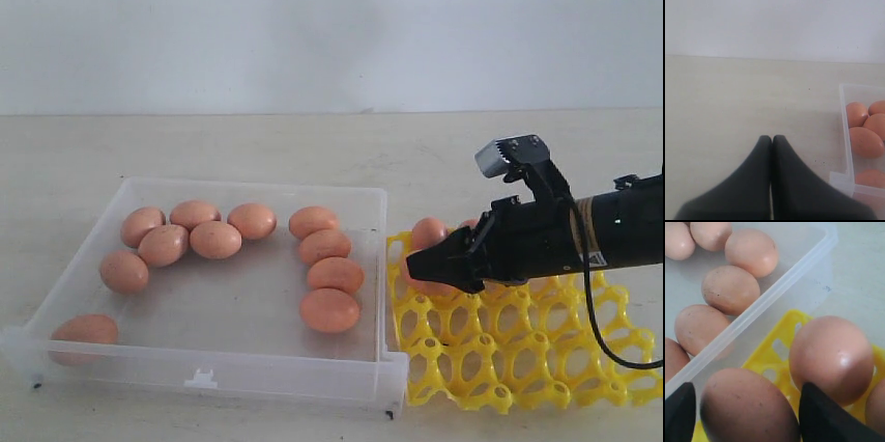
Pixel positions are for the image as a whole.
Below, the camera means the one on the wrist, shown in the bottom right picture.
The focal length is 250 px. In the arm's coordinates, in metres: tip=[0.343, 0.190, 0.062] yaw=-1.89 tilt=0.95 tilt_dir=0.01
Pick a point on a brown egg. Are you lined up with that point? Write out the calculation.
Brown egg: pixel (748, 417)
Going straight down, the gripper lands at: (749, 400)
Offset right in the image ≈ 0.007 m
Offset up in the image ≈ -0.012 m
Image right, in the arm's axes = (cos(yaw), sin(yaw)) = (cos(-1.89), sin(-1.89)) = (-0.314, -0.949)
Image up, in the arm's axes = (-sin(yaw), cos(yaw)) = (0.949, -0.314)
Move = offset right × image right + offset up × image up = 0.007 × (-0.314, -0.949) + (-0.012) × (0.949, -0.314) = (-0.014, -0.003) m
New position = tip + move = (0.343, 0.190) + (-0.014, -0.003) = (0.329, 0.187) m
Distance to move = √((-0.014)² + (-0.003)²) = 0.014 m
Lined up (within 0.02 m)? 0.014 < 0.02, so yes
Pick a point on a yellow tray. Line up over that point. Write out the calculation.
Yellow tray: pixel (776, 349)
Going straight down, the gripper lands at: (749, 400)
Offset right in the image ≈ 0.003 m
Offset up in the image ≈ 0.045 m
Image right, in the arm's axes = (cos(yaw), sin(yaw)) = (cos(-1.89), sin(-1.89)) = (-0.314, -0.949)
Image up, in the arm's axes = (-sin(yaw), cos(yaw)) = (0.949, -0.314)
Move = offset right × image right + offset up × image up = 0.003 × (-0.314, -0.949) + 0.045 × (0.949, -0.314) = (0.042, -0.017) m
New position = tip + move = (0.343, 0.190) + (0.042, -0.017) = (0.385, 0.173) m
Distance to move = √(0.042² + (-0.017)²) = 0.045 m
Already lined up (within 0.02 m)? 0.045 ≥ 0.02, so no
